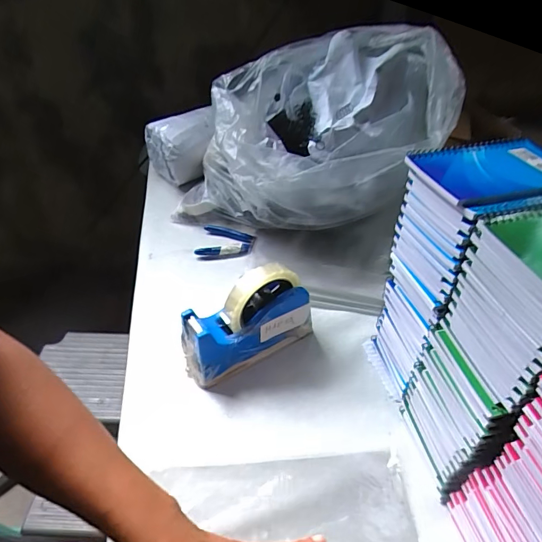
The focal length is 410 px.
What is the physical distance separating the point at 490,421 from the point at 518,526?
0.08 m

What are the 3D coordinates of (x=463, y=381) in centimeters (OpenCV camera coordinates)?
(15.7, 9.1, 33.1)

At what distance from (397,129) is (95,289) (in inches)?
45.13

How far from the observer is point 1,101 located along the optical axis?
3.338 ft

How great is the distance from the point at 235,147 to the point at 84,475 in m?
0.42

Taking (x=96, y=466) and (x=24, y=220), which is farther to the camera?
(x=24, y=220)

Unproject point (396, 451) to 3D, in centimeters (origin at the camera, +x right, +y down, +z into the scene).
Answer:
(13.2, 19.0, 42.7)

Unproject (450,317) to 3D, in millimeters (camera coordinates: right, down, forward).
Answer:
(153, 40, 346)

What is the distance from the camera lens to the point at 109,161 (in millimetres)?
1101

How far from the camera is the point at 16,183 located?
3.914 ft

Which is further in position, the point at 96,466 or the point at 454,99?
the point at 454,99

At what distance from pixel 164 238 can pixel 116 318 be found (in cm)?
82.1

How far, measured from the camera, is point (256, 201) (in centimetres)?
62.3

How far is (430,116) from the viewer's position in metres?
0.56

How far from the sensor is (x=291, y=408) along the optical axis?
1.536 ft

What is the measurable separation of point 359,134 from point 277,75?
0.18m

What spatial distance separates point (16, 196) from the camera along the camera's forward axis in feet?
4.00

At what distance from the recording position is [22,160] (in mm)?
1145

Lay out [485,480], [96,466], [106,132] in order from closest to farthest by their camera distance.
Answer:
[96,466] → [485,480] → [106,132]

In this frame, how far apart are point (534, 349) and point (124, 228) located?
1179mm

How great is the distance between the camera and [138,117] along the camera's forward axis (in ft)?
3.15

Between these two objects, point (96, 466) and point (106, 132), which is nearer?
point (96, 466)

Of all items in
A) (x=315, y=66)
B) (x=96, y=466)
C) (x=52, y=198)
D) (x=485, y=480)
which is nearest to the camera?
(x=96, y=466)
